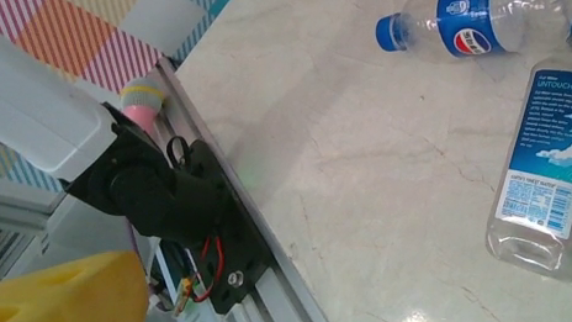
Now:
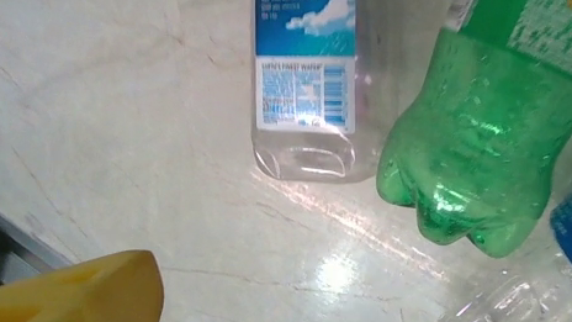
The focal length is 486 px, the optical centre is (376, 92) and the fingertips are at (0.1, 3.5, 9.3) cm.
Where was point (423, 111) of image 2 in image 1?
out of view
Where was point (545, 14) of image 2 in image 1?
out of view
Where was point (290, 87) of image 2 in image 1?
[528, 194]
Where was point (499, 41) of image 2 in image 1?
out of view
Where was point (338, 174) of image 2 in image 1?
[546, 267]
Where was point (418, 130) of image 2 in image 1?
out of view
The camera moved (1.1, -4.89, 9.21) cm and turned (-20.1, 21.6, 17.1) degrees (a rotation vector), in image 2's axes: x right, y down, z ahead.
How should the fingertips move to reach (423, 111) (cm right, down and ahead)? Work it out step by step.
Same point in image 1: out of view, so can't triangulate
Depth by eye ≈ 17.0 cm
Right of the camera = (x - centre x) * depth / focal length = (423 - 376) * 17.0 / 486 = 1.6 cm
Down from the camera = (y - centre y) * depth / focal length = (111 - 92) * 17.0 / 486 = 0.7 cm
Offset = (right, down, depth) - fingertips = (1.6, 0.7, 17.0) - (0.1, 3.5, 9.3) = (1.5, -2.8, 7.7) cm
Between the fingers? no
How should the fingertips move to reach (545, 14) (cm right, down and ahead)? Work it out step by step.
Same point in image 1: out of view, so can't triangulate
Depth by eye ≈ 14.6 cm
Right of the camera = (x - centre x) * depth / focal length = (545 - 376) * 14.6 / 486 = 5.1 cm
Down from the camera = (y - centre y) * depth / focal length = (14 - 92) * 14.6 / 486 = -2.3 cm
Offset = (right, down, depth) - fingertips = (5.1, -2.3, 14.6) - (0.1, 3.5, 9.3) = (5.0, -5.8, 5.3) cm
Between the fingers? no
